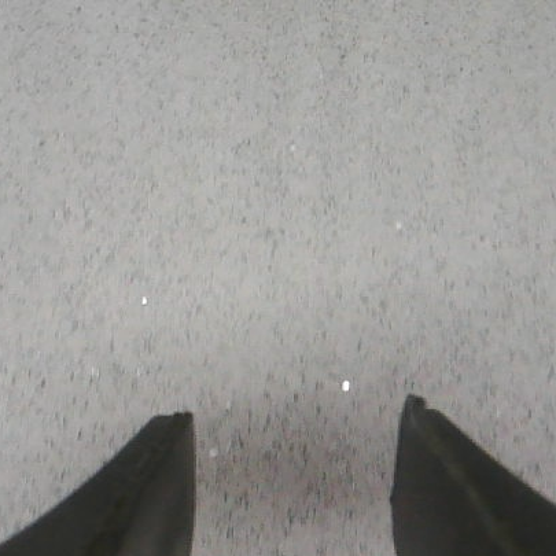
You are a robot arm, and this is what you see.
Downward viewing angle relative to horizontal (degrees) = 67
